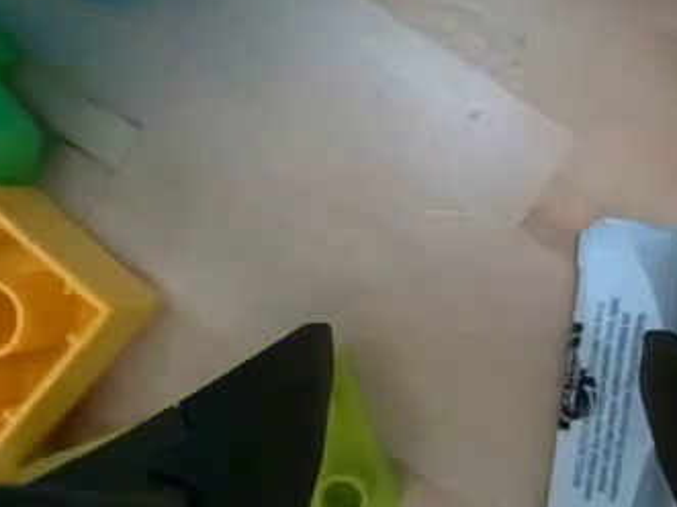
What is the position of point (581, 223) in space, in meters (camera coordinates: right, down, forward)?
(0.046, -0.006, 0.120)

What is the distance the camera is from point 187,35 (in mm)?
131

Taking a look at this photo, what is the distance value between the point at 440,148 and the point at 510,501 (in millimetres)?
68

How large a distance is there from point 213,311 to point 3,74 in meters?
0.058

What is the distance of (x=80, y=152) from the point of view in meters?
0.135

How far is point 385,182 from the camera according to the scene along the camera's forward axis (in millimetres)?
126

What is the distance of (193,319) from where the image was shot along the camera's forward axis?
13.2 cm

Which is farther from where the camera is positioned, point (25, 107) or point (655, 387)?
point (25, 107)

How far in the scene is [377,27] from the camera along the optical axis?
12.6cm

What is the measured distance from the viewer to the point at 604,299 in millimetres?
115

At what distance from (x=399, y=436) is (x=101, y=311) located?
0.057m

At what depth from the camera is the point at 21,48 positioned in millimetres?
135

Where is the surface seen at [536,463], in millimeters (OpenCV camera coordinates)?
(38, 40, 123)

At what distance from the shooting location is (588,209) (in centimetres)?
12.0

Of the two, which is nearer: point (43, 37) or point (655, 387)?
point (655, 387)

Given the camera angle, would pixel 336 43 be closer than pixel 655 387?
No

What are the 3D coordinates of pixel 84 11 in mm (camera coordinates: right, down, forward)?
(-48, -47, 134)

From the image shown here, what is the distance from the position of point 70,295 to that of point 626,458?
10.0cm

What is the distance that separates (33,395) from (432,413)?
0.067 m

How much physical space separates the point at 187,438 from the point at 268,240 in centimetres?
6.4

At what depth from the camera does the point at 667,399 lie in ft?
0.298
